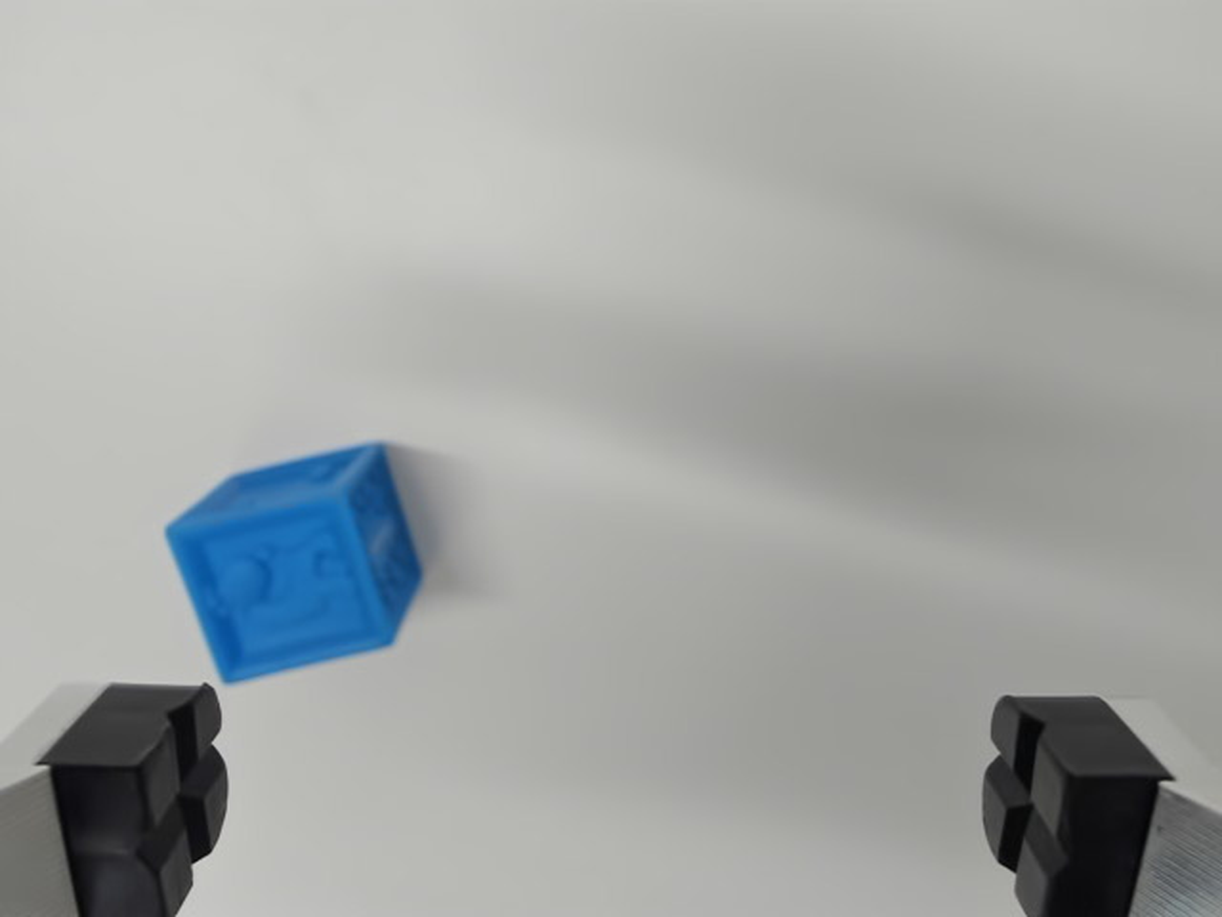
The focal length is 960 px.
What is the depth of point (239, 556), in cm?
28.7
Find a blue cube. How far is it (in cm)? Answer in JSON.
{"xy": [298, 564], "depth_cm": 28.9}
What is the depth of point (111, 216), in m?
0.308
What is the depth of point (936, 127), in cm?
30.6
